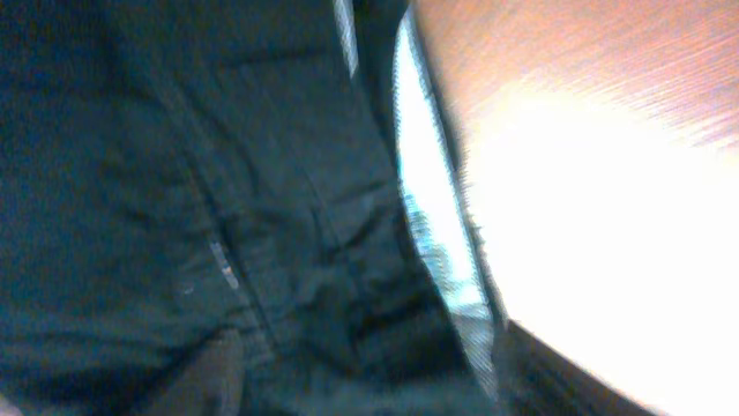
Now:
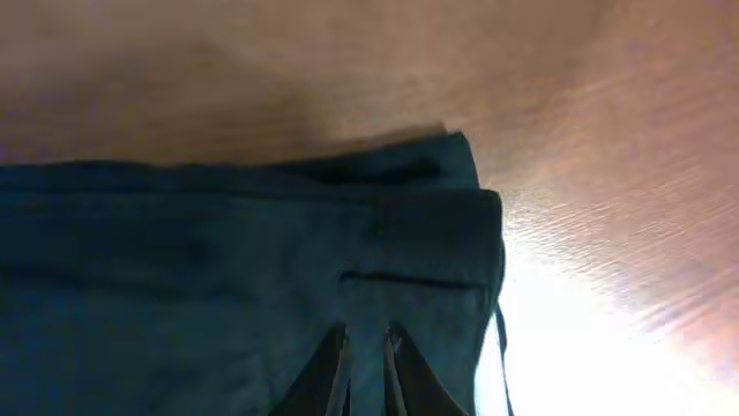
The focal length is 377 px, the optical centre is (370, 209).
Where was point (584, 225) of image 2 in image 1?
[581, 45]
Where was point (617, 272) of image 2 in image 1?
[623, 98]
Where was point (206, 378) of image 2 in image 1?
[202, 205]
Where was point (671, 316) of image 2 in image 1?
[693, 148]
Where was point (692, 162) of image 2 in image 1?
out of view
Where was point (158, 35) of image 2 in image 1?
out of view
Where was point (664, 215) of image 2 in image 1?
[693, 26]
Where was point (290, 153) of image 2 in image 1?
out of view
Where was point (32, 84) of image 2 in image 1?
out of view
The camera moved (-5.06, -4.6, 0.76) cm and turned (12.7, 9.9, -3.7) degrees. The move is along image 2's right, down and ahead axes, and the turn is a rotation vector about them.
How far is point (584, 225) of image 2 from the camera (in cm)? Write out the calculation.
In image 1: (581, 45)
Lens distortion: small
Without the rotation = (581, 45) rotated by (-12.7, -9.9, 3.7) degrees = (499, 155)
Disparity in x = 499 − 584 = -85 px
Pixels from centre = 499 − 370 = 129 px
Depth = (focal length × move right − pixels from centre × move ahead) / disparity = (377 × (-5.06) − 129 × 0.76) / (-85) = (-1907.62 − 98.04) / (-85) = -2005.66 / (-85) = 23.6 cm
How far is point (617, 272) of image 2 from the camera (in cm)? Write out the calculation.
In image 1: (623, 98)
Lens distortion: small
Without the rotation = (623, 98) rotated by (-12.7, -9.9, 3.7) degrees = (534, 203)
Disparity in x = 534 − 617 = -83 px
Pixels from centre = 534 − 370 = 164 px
Depth = (focal length × move right − pixels from centre × move ahead) / disparity = (377 × (-5.06) − 164 × 0.76) / (-83) = (-1907.62 − 124.64) / (-83) = -2032.26 / (-83) = 24.5 cm
